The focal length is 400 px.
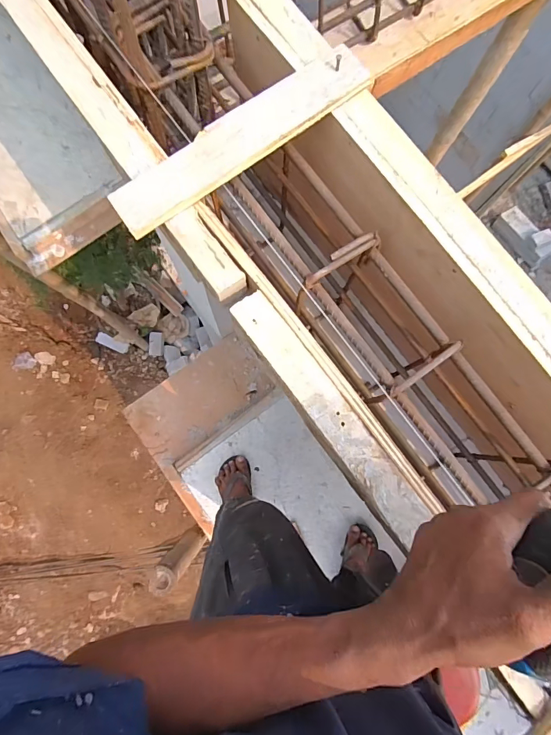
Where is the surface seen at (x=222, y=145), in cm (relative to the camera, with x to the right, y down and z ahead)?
(-5.2, -22.1, 39.7)

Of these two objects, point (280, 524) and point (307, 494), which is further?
point (307, 494)

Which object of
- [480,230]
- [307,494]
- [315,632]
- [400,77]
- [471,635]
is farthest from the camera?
[307,494]

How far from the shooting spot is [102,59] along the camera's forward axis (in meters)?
0.488

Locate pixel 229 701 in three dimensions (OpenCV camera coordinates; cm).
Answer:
(-2.7, 19.3, 23.0)

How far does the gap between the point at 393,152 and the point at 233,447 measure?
3.234ft

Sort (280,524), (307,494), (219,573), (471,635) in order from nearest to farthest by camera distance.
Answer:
1. (471,635)
2. (219,573)
3. (280,524)
4. (307,494)

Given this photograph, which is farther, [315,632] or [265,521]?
[265,521]

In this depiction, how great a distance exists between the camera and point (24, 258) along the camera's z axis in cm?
135.8

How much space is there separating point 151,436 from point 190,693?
1120 mm

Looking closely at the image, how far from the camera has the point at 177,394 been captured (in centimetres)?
132.2

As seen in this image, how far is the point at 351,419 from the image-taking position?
1.236 feet

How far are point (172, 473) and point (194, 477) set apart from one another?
71mm

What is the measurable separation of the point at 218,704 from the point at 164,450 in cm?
111.1

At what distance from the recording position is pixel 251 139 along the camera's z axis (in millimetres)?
399

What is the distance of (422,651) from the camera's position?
21.2 centimetres

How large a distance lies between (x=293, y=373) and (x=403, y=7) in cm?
85.0

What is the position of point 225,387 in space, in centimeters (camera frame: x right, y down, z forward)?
(-16.6, 6.7, 133.1)

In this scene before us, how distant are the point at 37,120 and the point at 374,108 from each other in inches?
55.40

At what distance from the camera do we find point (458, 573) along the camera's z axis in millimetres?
221

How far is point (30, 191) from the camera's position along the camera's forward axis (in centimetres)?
135.1

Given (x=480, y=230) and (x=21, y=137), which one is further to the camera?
(x=21, y=137)

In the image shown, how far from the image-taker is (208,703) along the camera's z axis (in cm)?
22.9
